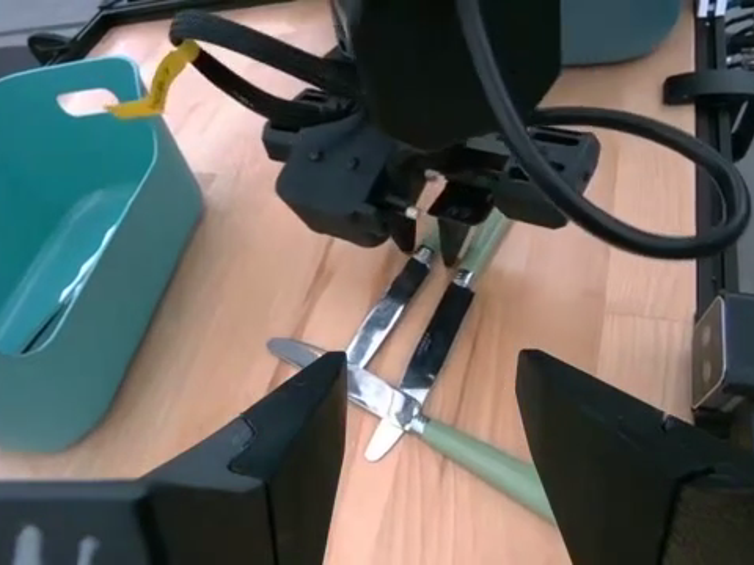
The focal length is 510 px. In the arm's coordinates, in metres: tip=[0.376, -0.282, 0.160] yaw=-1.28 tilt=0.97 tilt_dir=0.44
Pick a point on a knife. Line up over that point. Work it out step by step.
Knife: pixel (506, 471)
Spot straight below the gripper: (481, 523)
Offset right in the picture ≈ 0.015 m
Offset up in the picture ≈ 0.023 m
Picture right, in the arm's axes = (cos(yaw), sin(yaw)) = (cos(-1.28), sin(-1.28)) = (0.287, -0.958)
Picture up, in the arm's axes = (-sin(yaw), cos(yaw)) = (0.958, 0.287)
Move = offset right * picture right + offset up * picture up = 0.015 * (0.287, -0.958) + 0.023 * (0.958, 0.287) = (0.026, -0.008) m
Goal = tip + move = (0.376, -0.282) + (0.026, -0.008) = (0.402, -0.290) m
Length of the move = sqrt(0.026^2 + (-0.008)^2) = 0.027 m
Already lined up (within 0.02 m)? 0.027 >= 0.02, so no
